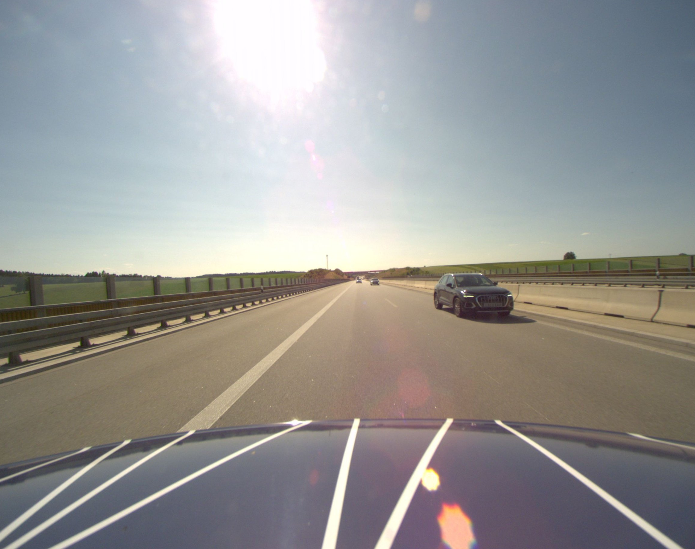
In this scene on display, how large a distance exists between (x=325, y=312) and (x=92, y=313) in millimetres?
8273

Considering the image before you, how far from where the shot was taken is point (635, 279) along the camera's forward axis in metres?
20.0

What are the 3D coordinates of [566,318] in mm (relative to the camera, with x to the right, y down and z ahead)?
(7121, 1431, 8630)

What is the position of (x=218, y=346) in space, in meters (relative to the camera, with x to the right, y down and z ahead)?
(-3.37, 1.88, 7.27)

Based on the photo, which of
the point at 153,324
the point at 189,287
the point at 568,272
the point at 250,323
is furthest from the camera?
the point at 568,272

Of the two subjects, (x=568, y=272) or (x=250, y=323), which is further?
(x=568, y=272)

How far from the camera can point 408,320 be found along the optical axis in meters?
10.4

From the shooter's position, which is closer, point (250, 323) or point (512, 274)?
point (250, 323)

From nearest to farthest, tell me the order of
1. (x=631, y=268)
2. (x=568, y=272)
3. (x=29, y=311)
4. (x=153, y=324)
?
(x=29, y=311)
(x=153, y=324)
(x=631, y=268)
(x=568, y=272)

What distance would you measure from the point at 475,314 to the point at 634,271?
2043cm

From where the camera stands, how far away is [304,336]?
315 inches

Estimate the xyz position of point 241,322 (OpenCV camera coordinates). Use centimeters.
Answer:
(-430, 196, 1127)

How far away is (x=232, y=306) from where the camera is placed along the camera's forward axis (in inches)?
546

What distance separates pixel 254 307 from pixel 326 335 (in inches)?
391

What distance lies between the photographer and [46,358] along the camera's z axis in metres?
6.40

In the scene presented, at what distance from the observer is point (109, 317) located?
7.47 meters

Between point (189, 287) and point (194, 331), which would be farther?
point (189, 287)

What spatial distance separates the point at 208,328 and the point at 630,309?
13.2 metres

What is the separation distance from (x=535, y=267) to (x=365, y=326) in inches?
1318

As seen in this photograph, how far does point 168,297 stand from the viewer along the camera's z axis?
11363 millimetres

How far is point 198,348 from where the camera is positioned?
23.5 feet

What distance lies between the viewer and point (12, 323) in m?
6.42

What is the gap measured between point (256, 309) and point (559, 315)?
14.0 metres
